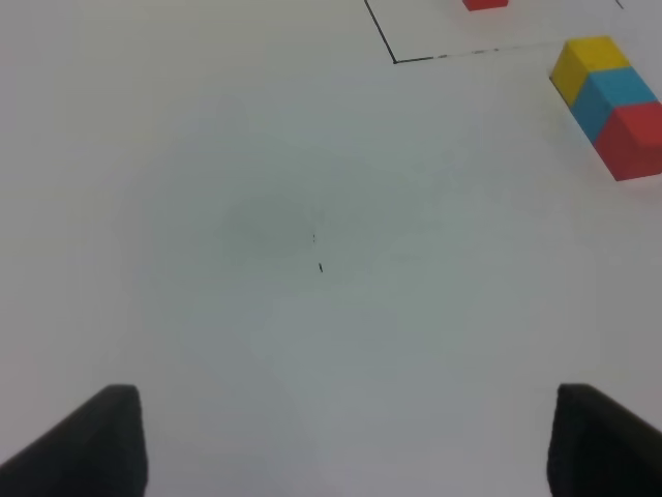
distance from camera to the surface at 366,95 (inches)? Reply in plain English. Measured from the camera, the surface at 366,95 is 19.9 inches away.
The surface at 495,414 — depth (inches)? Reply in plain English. The depth of the surface at 495,414 is 14.1 inches.
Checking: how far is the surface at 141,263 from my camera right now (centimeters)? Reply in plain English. The surface at 141,263 sits 40.3 centimeters from the camera.
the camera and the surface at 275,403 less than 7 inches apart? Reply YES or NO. NO
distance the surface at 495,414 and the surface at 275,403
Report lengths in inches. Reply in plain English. The estimated distance from the surface at 275,403 to the surface at 495,414 is 4.9 inches.
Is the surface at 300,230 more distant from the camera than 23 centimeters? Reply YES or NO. YES
